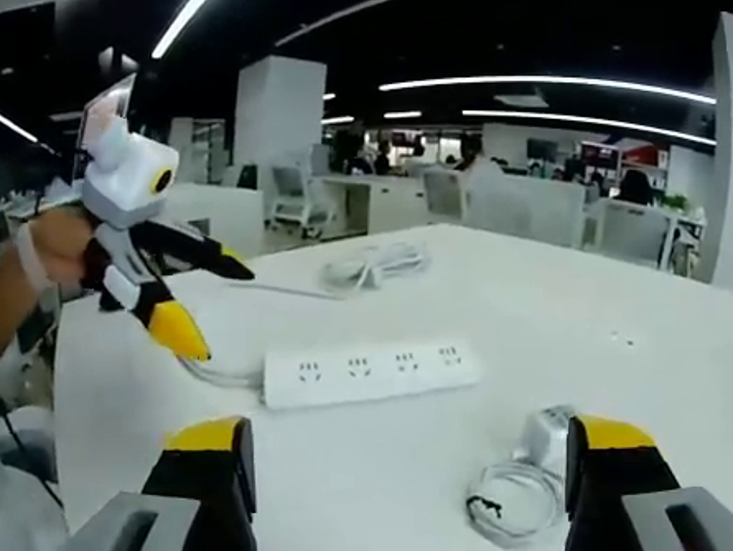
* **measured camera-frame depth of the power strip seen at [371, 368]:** 309 mm
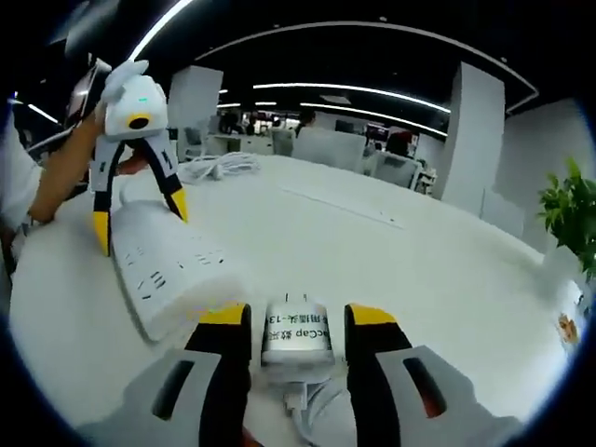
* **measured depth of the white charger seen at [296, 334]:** 78 mm
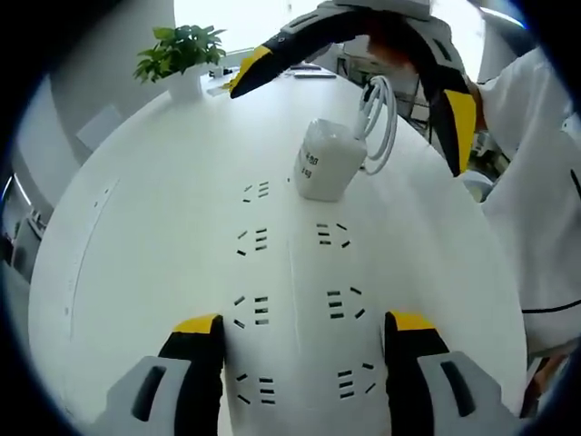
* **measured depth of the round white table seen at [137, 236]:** 159 mm
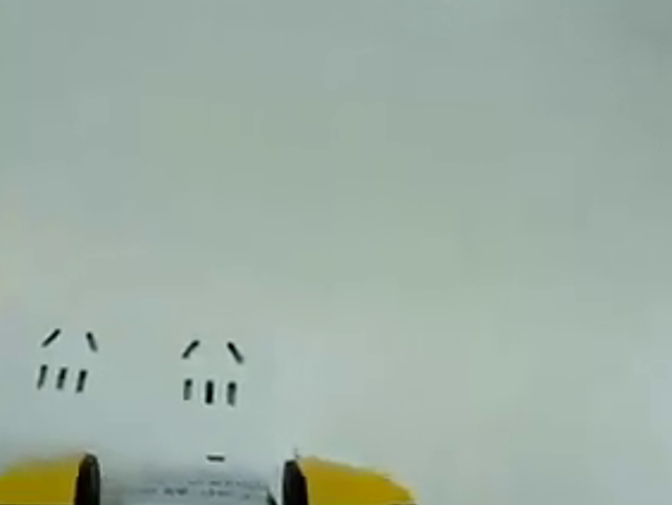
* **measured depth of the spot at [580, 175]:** 255 mm
